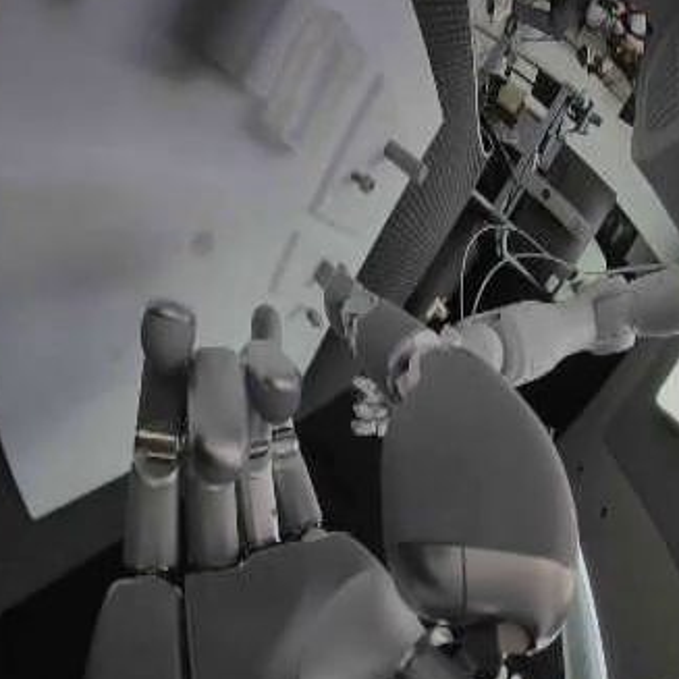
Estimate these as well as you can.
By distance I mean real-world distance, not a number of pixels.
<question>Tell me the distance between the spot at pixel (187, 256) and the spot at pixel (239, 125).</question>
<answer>In the real scene, the spot at pixel (187, 256) and the spot at pixel (239, 125) are separated by 6.9 centimeters, point to point.</answer>
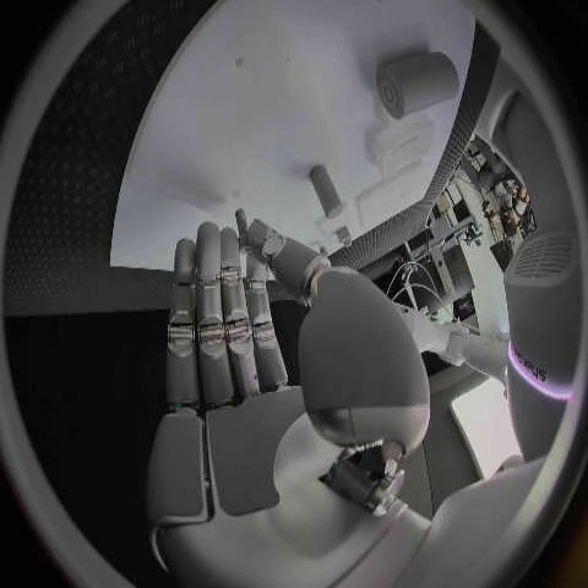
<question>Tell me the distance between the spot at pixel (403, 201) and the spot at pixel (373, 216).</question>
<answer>In the real scene, the spot at pixel (403, 201) and the spot at pixel (373, 216) are separated by 7.5 centimeters, point to point.</answer>
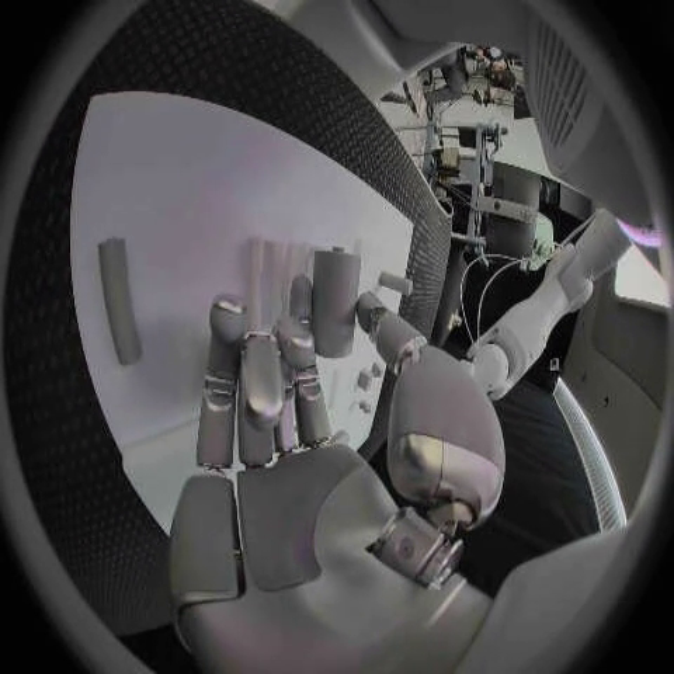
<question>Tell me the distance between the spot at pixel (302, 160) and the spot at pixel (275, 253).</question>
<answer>In the real scene, the spot at pixel (302, 160) and the spot at pixel (275, 253) are separated by 6.3 centimeters, point to point.</answer>
